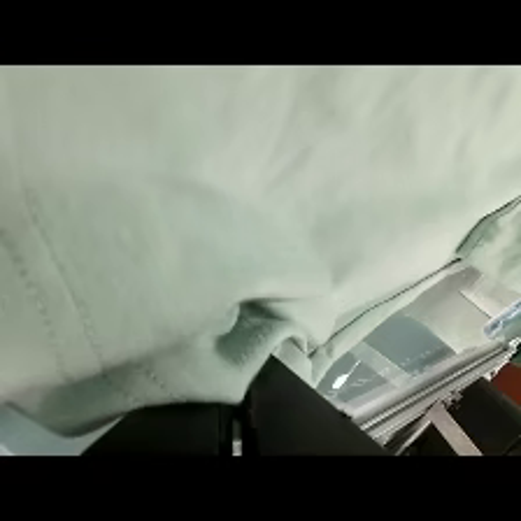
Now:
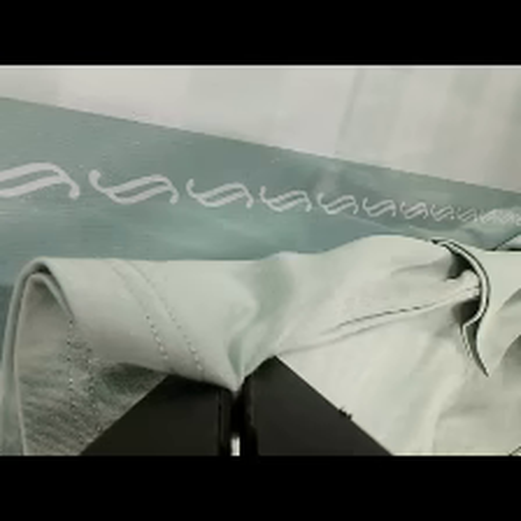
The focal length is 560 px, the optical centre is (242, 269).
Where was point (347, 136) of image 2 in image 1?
out of view
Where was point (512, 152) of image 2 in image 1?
out of view
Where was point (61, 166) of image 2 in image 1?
out of view
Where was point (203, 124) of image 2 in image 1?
out of view
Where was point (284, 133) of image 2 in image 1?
out of view
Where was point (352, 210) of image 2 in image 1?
out of view
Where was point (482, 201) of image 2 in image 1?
out of view
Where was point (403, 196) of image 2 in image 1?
out of view
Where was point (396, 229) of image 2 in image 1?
out of view
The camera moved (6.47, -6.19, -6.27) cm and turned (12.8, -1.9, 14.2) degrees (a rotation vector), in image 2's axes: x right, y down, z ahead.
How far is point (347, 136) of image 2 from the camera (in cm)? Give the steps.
Match in image 1: out of view, so can't triangulate
Estimated depth ≈ 22.6 cm
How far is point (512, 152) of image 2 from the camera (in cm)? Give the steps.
Match in image 1: out of view, so can't triangulate
Estimated depth ≈ 35.3 cm
